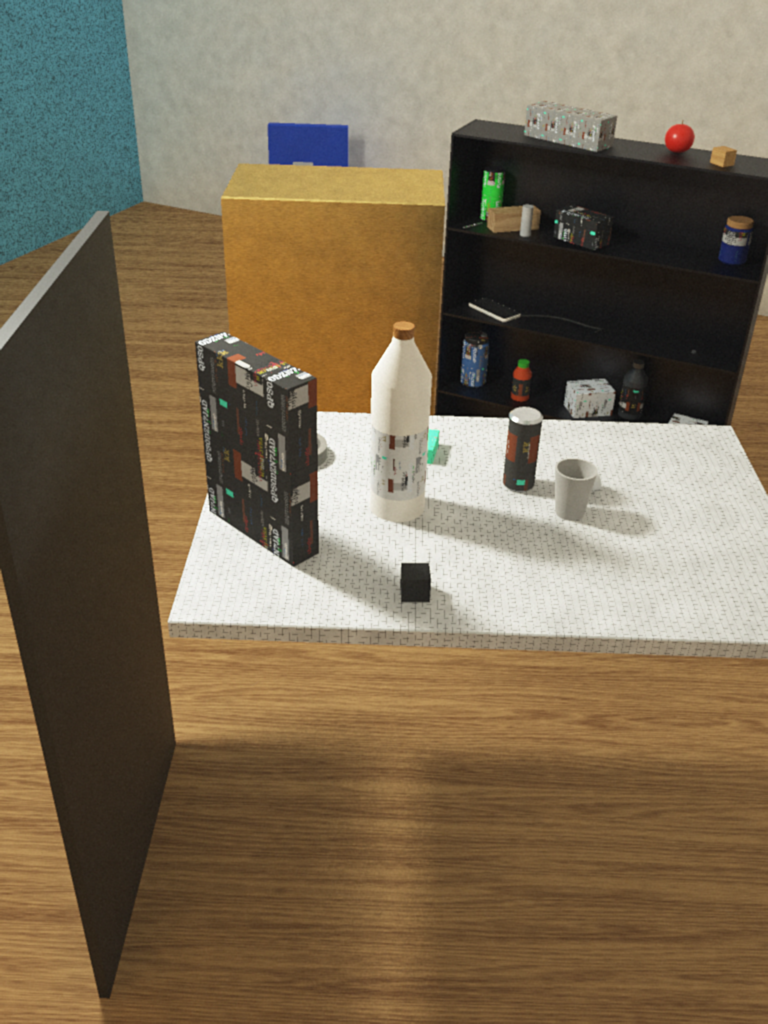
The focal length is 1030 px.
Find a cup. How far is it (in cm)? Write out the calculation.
Position in the image: (573, 487)
Edges: (576, 458), (576, 520)
Apparent span = 520 - 458 = 62 px
Real span ≈ 9.8 cm
Depth = focal length · real span / apparent span = 1030 · 9.8 / 62 = 162.8 cm
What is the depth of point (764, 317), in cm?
462.2
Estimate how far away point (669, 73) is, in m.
4.30
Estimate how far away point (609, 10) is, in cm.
428.2
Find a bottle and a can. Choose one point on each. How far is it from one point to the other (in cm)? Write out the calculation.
Bottle: pixel (399, 429), depth ≈ 151.6 cm
Can: pixel (522, 449), depth ≈ 163.9 cm
Gap across the image ≈ 19.9 cm
Depth gap = 163.9 - 151.6 = 12.3 cm
Straight-line distance = √(gap across the image² + depth gap²) = √(19.9² + 12.3²) = 23.4 cm
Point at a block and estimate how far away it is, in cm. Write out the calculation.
Position in the image: (415, 582)
Edges: (415, 562), (415, 601)
Apparent span = 601 - 562 = 39 px
Real span ≈ 5.5 cm
Depth = focal length · real span / apparent span = 1030 · 5.5 / 39 = 145.3 cm
